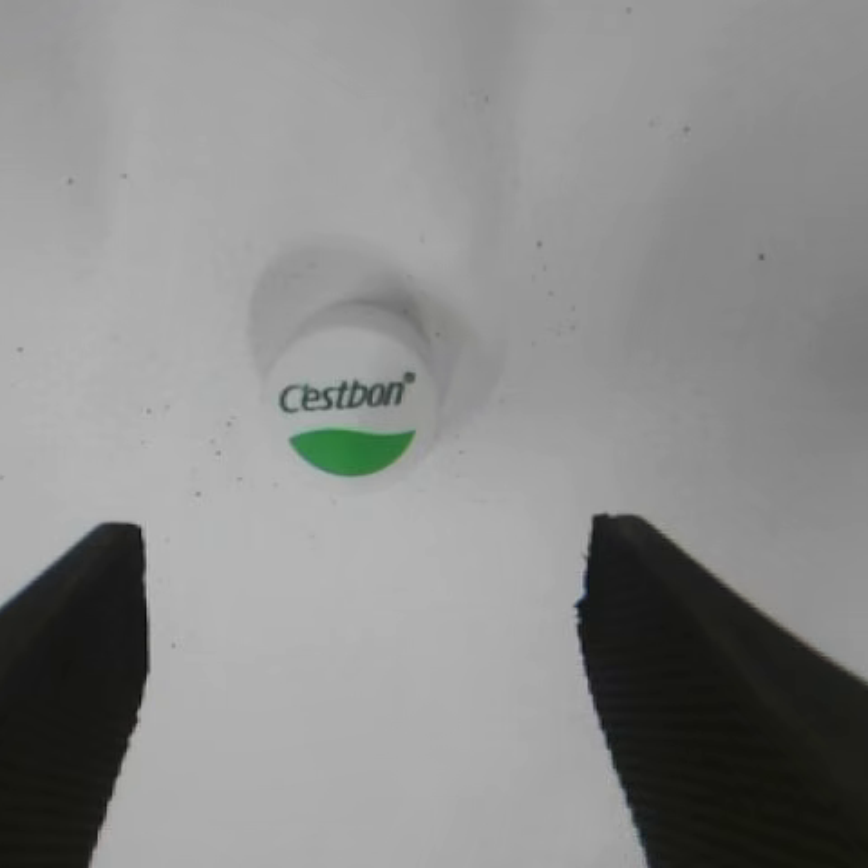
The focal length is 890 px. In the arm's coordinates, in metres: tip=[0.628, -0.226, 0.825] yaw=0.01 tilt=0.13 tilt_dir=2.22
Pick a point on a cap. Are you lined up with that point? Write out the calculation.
Cap: at (349, 404)
Going straight down, the gripper lands at: (378, 497)
Error right in the image: about -0.004 m
Error up in the image: about 0.020 m
Image right, in the arm's axes = (cos(yaw), sin(yaw)) = (cos(0.01), sin(0.01)) = (1.000, 0.010)
Image up, in the arm's axes = (-sin(yaw), cos(yaw)) = (-0.010, 1.000)
Move = error right * image right + error up * image up = -0.004 * (1.000, 0.010) + 0.020 * (-0.010, 1.000) = (-0.004, 0.020) m
Target = tip + move = (0.628, -0.226) + (-0.004, 0.020) = (0.624, -0.206) m
Length of the move = sqrt((-0.004)^2 + 0.020^2) = 0.02040 m
Lined up (within 0.02 m)? 0.02040 >= 0.02, so no
